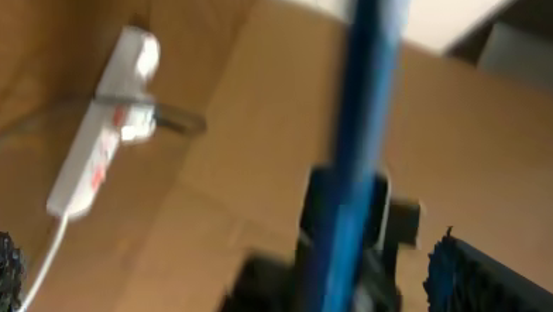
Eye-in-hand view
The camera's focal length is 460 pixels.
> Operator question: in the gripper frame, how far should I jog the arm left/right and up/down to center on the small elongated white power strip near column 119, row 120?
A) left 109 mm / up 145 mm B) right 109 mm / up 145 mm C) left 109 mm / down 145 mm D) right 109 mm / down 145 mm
C) left 109 mm / down 145 mm
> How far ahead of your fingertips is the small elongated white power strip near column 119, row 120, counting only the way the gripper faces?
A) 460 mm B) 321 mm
B) 321 mm
